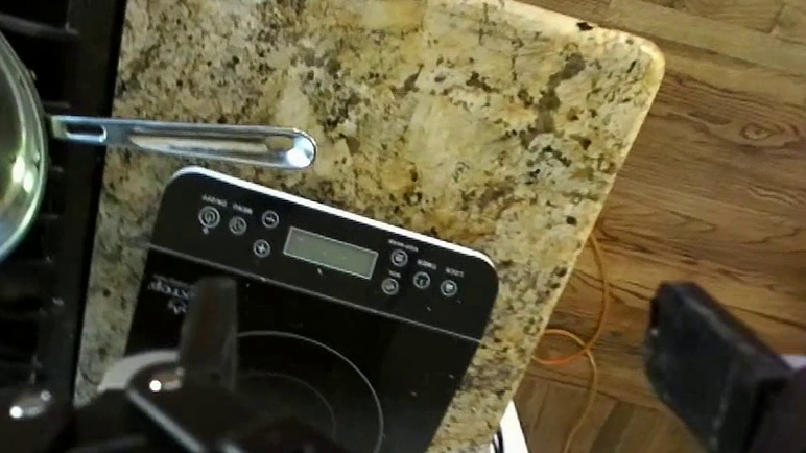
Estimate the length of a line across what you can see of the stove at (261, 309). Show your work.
Real size: about 29.0 cm
Edge pixels: (144, 272), (463, 373)
Size in the image = sqrt((463 - 144)^2 + (373 - 272)^2) = 335 px
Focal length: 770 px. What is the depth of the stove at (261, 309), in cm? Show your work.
Distance = focal length * real size / size in the image = 770 * 29.0 / 335 = 66.7 cm
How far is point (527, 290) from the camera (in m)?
0.704
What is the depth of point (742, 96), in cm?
159.0
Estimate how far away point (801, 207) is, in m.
1.687
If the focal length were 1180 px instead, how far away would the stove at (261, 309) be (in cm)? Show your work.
Distance = focal length * real size / size in the image = 1180 * 29.0 / 335 = 102.1 cm
